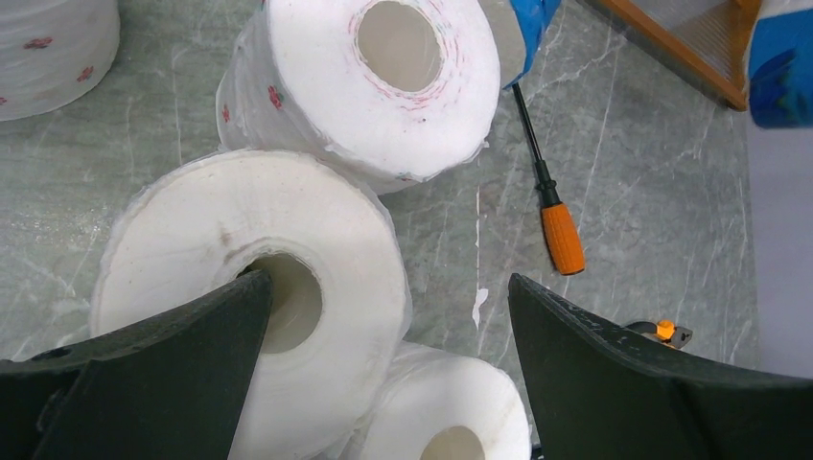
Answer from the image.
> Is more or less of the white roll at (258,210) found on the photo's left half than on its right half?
More
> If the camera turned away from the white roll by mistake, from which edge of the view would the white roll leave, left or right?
Left
